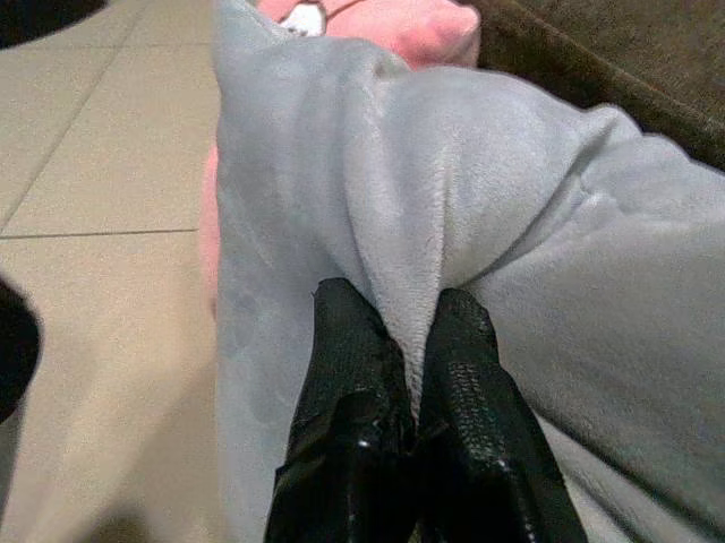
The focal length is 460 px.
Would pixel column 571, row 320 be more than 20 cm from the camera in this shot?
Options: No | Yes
No
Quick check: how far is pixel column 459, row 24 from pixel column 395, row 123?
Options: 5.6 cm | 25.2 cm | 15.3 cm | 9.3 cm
15.3 cm
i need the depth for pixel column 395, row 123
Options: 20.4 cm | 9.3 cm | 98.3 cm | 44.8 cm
9.3 cm
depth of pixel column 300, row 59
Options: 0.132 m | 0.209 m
0.132 m
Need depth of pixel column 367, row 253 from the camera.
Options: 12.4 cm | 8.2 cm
8.2 cm
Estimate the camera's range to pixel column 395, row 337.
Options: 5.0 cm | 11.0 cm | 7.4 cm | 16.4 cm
7.4 cm
